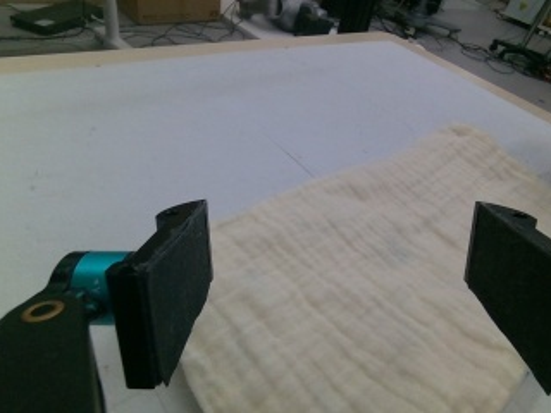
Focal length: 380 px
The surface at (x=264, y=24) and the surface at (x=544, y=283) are 2568 millimetres apart.
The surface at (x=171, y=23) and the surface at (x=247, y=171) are 2291 millimetres apart.
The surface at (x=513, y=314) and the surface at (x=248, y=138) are 222 millimetres apart.
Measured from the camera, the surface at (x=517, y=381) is 162 millimetres away.
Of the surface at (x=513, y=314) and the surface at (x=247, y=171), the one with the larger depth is the surface at (x=247, y=171).
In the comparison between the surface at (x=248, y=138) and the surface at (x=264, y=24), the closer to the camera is the surface at (x=248, y=138).
